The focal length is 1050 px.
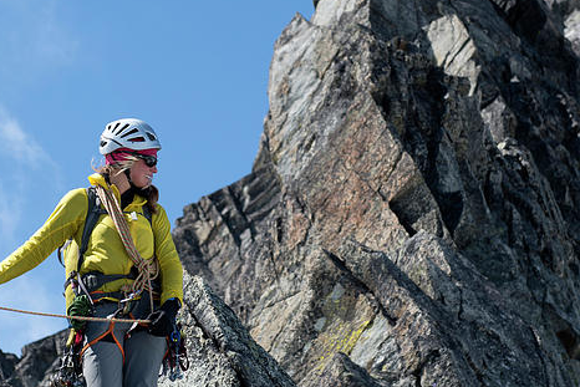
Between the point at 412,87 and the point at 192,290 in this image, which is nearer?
the point at 192,290

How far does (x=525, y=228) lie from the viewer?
2828cm

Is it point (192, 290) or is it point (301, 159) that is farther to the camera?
point (301, 159)

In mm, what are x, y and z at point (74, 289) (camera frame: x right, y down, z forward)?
(-1948, 865, 9445)

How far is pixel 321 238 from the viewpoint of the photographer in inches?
1019

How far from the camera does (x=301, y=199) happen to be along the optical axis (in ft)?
89.7

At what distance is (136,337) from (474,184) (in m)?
19.3

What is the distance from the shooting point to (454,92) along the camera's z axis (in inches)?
1216

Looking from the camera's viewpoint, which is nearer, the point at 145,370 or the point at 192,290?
the point at 145,370

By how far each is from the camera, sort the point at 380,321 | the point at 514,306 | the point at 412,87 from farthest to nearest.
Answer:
1. the point at 412,87
2. the point at 514,306
3. the point at 380,321

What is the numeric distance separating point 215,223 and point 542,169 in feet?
77.5

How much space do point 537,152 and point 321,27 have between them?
30.7 feet

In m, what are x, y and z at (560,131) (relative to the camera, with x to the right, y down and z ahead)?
(11.13, -2.57, 43.72)

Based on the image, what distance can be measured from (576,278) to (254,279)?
8862 millimetres

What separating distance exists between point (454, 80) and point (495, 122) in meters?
3.76

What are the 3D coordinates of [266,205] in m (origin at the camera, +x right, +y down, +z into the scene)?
(-1.27, 0.68, 57.75)

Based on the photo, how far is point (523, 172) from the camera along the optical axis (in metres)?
31.6

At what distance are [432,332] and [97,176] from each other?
9904 mm

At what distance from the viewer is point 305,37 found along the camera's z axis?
119ft

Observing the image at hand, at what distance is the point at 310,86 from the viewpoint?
31821 millimetres

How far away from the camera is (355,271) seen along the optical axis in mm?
20282

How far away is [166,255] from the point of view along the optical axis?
31.8ft

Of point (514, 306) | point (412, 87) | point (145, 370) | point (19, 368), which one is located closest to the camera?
point (145, 370)
